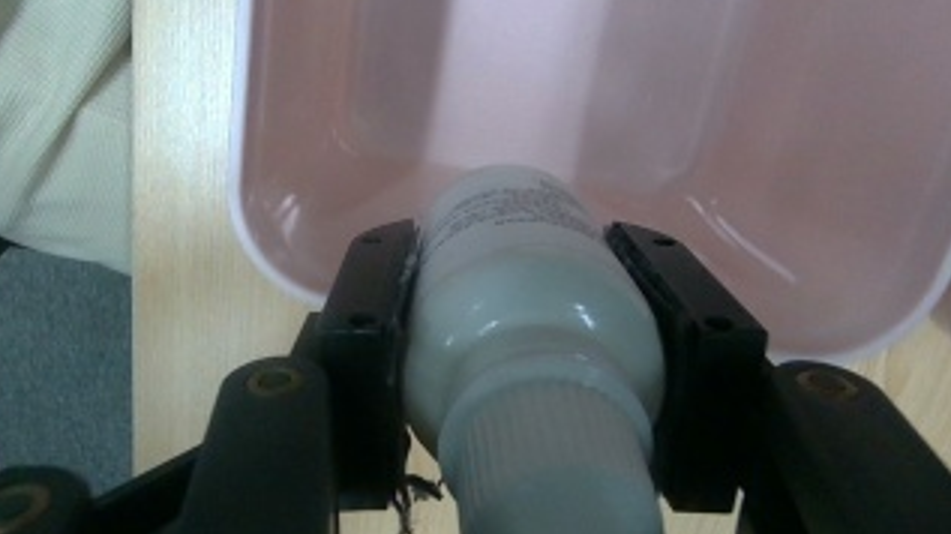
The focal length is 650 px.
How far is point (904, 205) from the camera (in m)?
0.16
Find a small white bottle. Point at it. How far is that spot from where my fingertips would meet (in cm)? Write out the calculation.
Where the fingertips would meet: pixel (497, 298), depth: about 11.2 cm
Small white bottle: pixel (532, 370), depth: about 7.0 cm
Ahead = object depth - fingertip depth = 7.0 - 11.2 = -4.2 cm
Right of the fingertips: about 0.0 cm
Down from the fingertips: about 0.5 cm
Total distance = sqrt(ahead^2 + right^2 + down^2) = sqrt((-4.2)^2 + 0.0^2 + 0.5^2) = 4.2 cm
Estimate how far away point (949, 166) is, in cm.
15.0
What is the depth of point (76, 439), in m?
1.00
